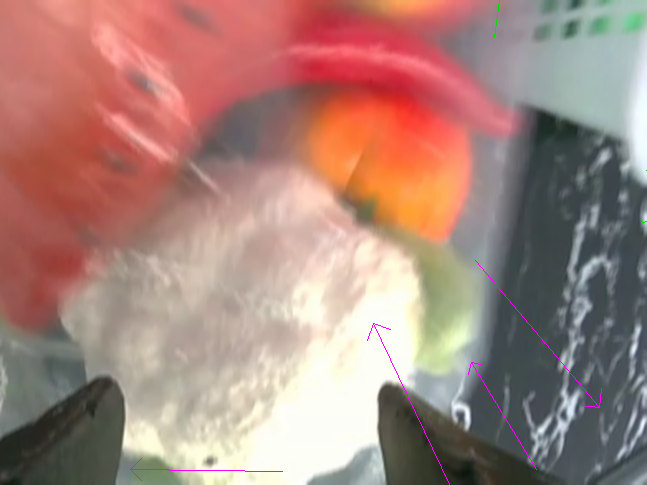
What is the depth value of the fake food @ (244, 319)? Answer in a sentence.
The depth is 0.167 m.
